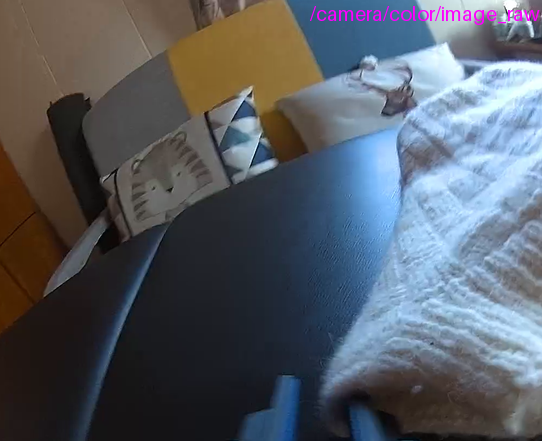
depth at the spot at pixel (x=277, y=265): 21.2 cm.
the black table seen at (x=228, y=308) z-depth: 19.6 cm.
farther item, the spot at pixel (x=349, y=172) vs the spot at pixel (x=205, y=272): The spot at pixel (x=349, y=172).
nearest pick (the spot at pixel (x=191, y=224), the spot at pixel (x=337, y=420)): The spot at pixel (x=337, y=420).
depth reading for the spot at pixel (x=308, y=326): 15.2 cm.
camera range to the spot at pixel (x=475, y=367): 6.9 cm.
